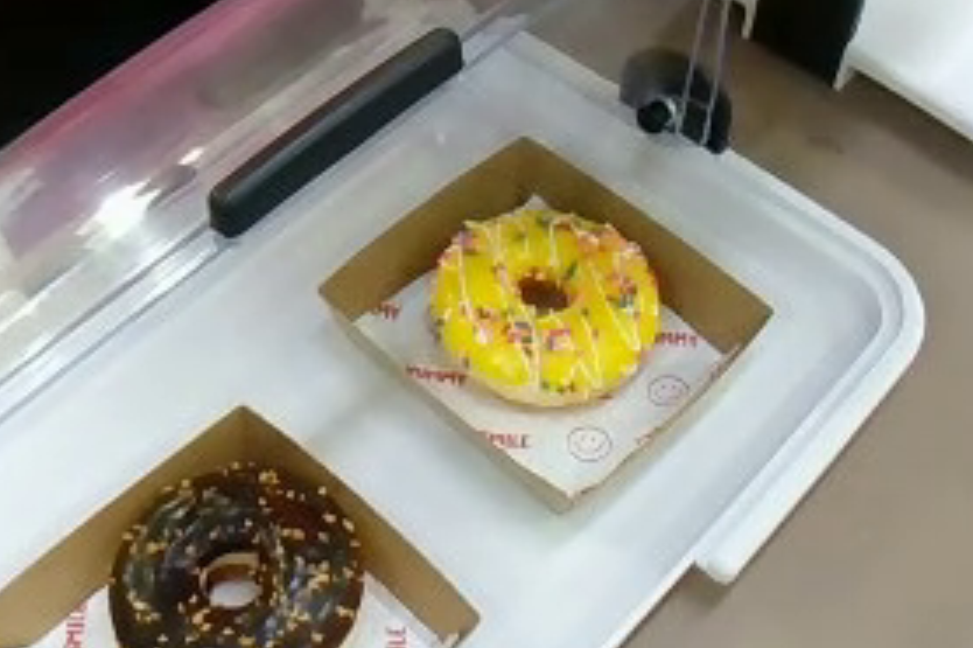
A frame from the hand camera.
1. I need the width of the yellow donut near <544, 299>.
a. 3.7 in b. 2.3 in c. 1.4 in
a
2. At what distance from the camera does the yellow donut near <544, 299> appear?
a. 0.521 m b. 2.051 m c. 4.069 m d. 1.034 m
a
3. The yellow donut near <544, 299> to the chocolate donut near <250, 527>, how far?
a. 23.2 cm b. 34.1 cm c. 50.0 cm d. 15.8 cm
d
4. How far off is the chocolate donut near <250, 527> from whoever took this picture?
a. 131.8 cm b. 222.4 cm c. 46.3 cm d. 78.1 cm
c
